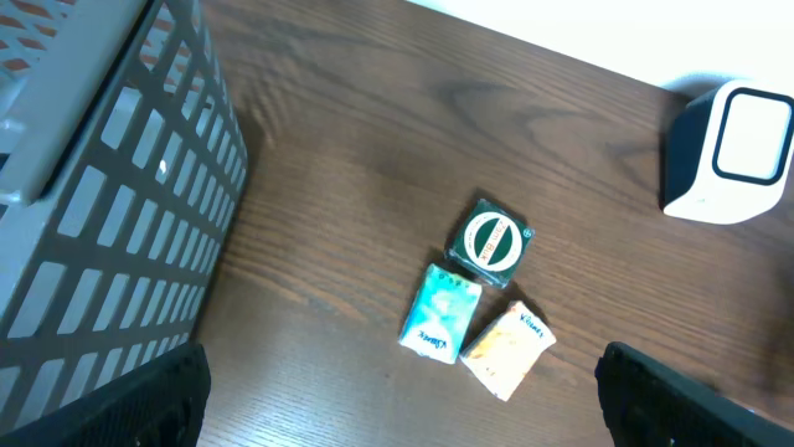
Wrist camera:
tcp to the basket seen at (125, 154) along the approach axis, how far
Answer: about 9.0 cm
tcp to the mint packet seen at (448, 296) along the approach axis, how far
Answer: about 22.0 cm
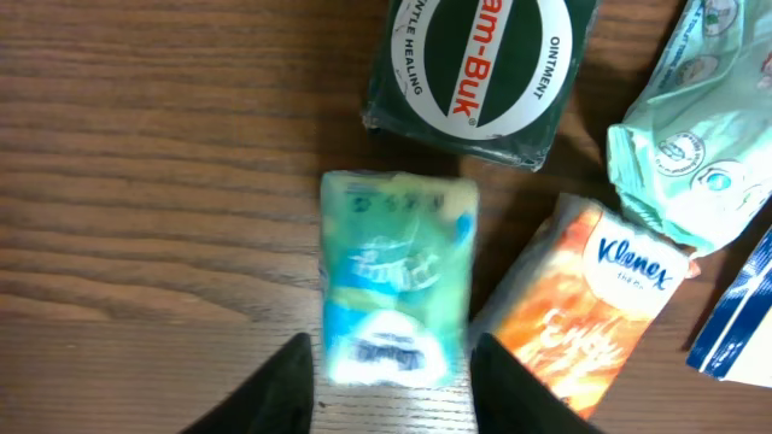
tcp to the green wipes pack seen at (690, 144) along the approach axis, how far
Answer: about 4.0 cm
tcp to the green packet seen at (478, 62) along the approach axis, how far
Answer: about 5.8 cm
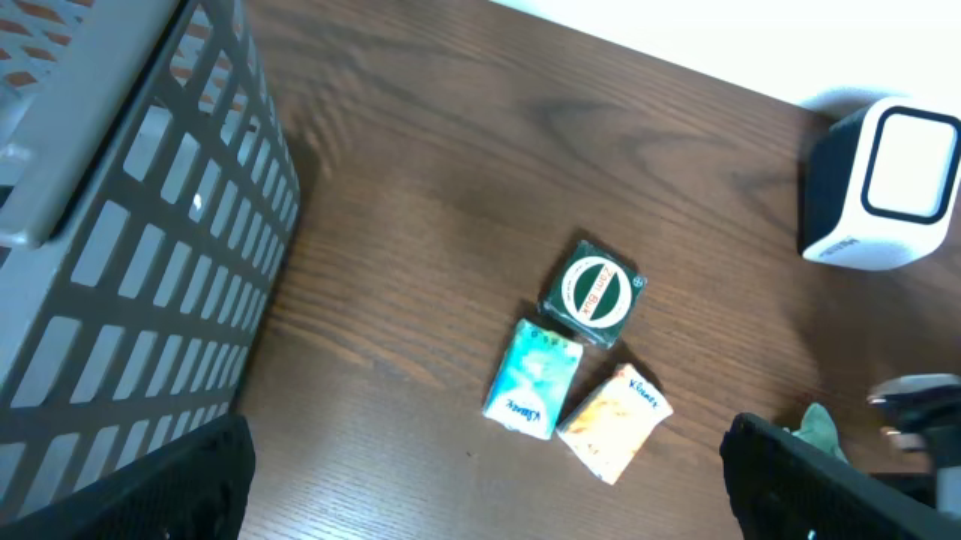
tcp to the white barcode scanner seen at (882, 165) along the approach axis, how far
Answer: about 29.9 cm
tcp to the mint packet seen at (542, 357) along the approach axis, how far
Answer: about 22.0 cm
